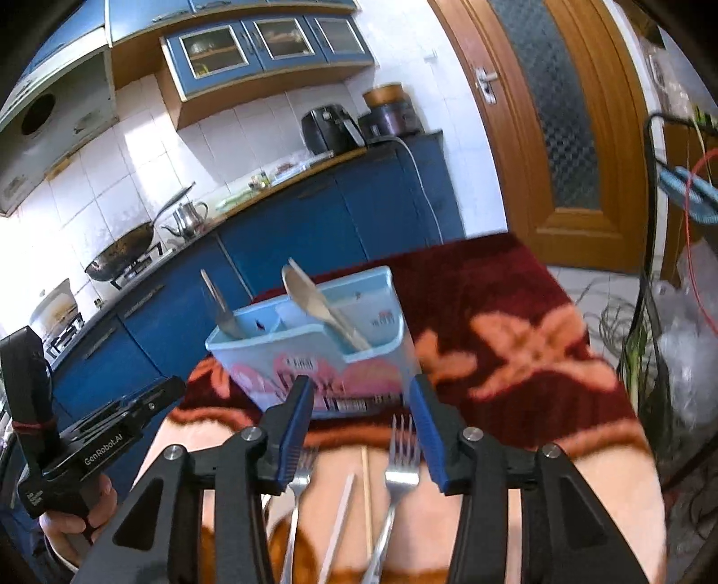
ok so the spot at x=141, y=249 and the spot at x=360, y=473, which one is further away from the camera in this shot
the spot at x=141, y=249

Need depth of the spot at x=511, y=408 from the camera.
7.4 inches

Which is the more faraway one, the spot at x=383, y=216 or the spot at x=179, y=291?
the spot at x=383, y=216

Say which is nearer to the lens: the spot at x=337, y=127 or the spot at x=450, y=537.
the spot at x=450, y=537

